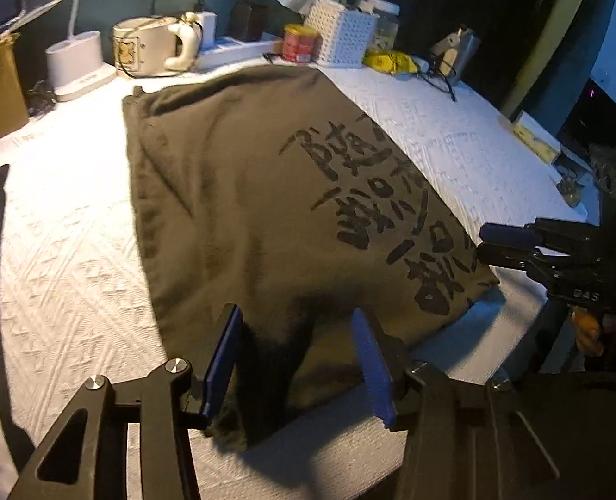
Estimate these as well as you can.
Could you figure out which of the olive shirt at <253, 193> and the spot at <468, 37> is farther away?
spot at <468, 37>
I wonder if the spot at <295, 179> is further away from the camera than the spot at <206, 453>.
yes
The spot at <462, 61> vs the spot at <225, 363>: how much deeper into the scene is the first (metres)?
0.395
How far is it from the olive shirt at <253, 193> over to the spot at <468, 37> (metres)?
0.628
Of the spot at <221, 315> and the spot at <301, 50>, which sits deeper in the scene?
spot at <301, 50>
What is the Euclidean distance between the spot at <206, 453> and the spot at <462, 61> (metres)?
0.775
